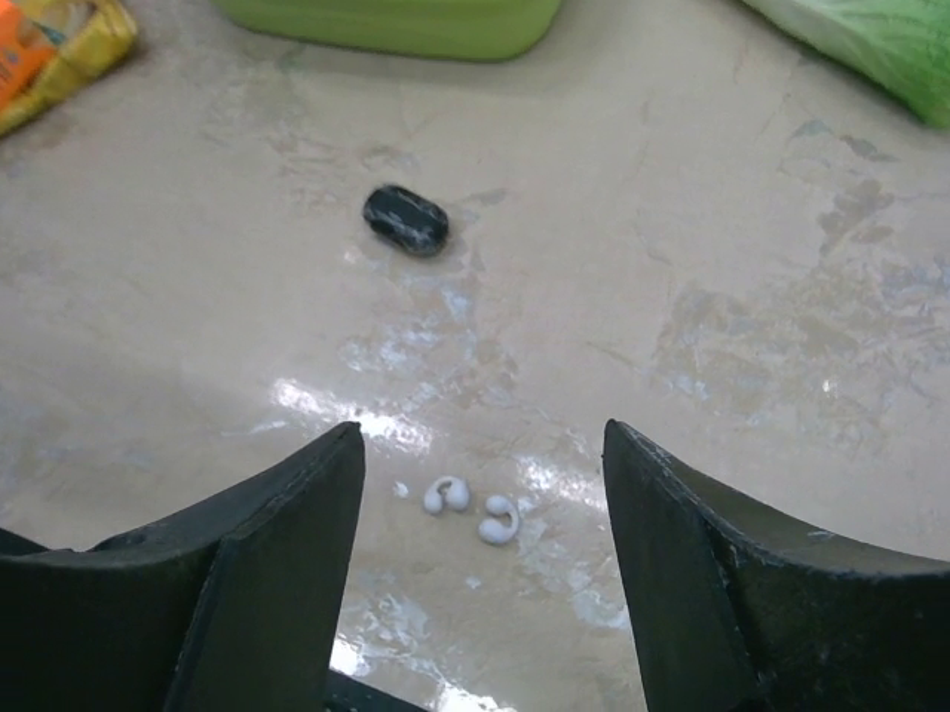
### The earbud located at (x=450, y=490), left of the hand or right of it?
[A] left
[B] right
A

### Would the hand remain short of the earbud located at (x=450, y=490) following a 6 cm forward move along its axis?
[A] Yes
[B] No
A

